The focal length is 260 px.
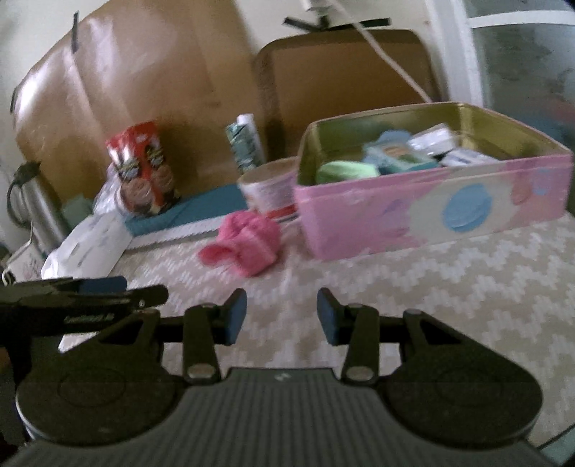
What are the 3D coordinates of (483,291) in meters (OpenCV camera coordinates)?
(0.143, 0.041, 0.147)

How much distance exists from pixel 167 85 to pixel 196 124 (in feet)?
0.357

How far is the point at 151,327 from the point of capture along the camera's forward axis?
75mm

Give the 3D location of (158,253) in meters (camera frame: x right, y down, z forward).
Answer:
(-0.163, 0.026, 0.333)

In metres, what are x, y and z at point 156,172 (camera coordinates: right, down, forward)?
(-0.242, -0.118, 0.475)

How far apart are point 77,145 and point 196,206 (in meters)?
0.431

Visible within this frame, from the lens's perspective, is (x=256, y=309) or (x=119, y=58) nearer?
(x=256, y=309)

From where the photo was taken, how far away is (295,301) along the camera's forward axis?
19.8 centimetres

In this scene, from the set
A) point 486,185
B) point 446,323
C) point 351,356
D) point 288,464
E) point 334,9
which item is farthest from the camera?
point 334,9

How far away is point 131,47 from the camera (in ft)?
1.339

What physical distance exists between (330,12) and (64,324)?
0.605 meters

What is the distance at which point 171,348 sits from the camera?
0.179 meters

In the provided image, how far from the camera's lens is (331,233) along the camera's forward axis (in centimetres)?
21.5

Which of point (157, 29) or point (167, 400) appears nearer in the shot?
point (167, 400)

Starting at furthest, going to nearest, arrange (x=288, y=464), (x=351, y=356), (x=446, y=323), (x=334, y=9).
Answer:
1. (x=334, y=9)
2. (x=446, y=323)
3. (x=351, y=356)
4. (x=288, y=464)

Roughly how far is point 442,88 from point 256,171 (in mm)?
461

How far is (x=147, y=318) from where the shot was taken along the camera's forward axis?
0.080 metres

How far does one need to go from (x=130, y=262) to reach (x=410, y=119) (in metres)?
0.504

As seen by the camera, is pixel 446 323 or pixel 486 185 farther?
pixel 486 185

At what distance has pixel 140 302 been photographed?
0.609ft

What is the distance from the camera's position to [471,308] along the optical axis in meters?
0.142

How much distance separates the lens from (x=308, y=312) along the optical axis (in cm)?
18.6

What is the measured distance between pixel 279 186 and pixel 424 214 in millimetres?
158
